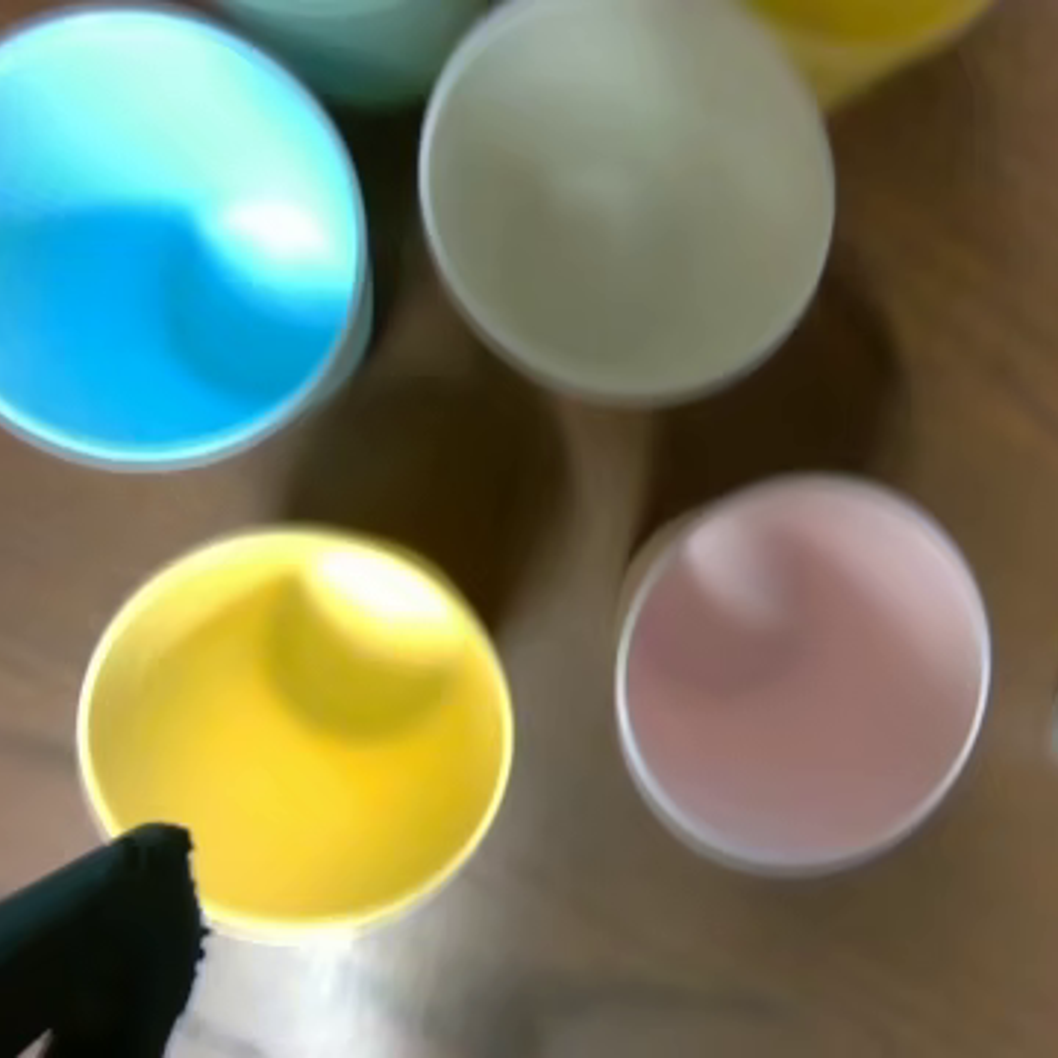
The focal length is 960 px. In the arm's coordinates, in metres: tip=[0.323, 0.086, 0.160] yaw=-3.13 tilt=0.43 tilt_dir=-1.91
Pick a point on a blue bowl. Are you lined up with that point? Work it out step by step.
Blue bowl: at (136, 230)
Going straight down, the gripper lands at: (535, 617)
Offset right in the image ≈ -0.095 m
Offset up in the image ≈ 0.096 m
Image right, in the arm's axes = (cos(yaw), sin(yaw)) = (cos(-3.13), sin(-3.13)) = (-1.000, -0.012)
Image up, in the arm's axes = (-sin(yaw), cos(yaw)) = (0.012, -1.000)
Move = offset right × image right + offset up × image up = -0.095 × (-1.000, -0.012) + 0.096 × (0.012, -1.000) = (0.096, -0.095) m
Goal = tip + move = (0.323, 0.086) + (0.096, -0.095) = (0.419, -0.009) m
Distance to move = √(0.096² + (-0.095)²) = 0.135 m
Lined up (within 0.02 m)? 0.135 ≥ 0.02, so no
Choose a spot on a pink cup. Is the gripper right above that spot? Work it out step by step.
Pink cup: at (800, 650)
Going straight down, the gripper lands at: (535, 617)
Offset right in the image ≈ 0.072 m
Offset up in the image ≈ -0.009 m
Image right, in the arm's axes = (cos(yaw), sin(yaw)) = (cos(-3.13), sin(-3.13)) = (-1.000, -0.012)
Image up, in the arm's axes = (-sin(yaw), cos(yaw)) = (0.012, -1.000)
Move = offset right × image right + offset up × image up = 0.072 × (-1.000, -0.012) + (-0.009) × (0.012, -1.000) = (-0.072, 0.008) m
Goal = tip + move = (0.323, 0.086) + (-0.072, 0.008) = (0.251, 0.094) m
Distance to move = √((-0.072)² + 0.008²) = 0.072 m
Lined up (within 0.02 m)? 0.072 ≥ 0.02, so no
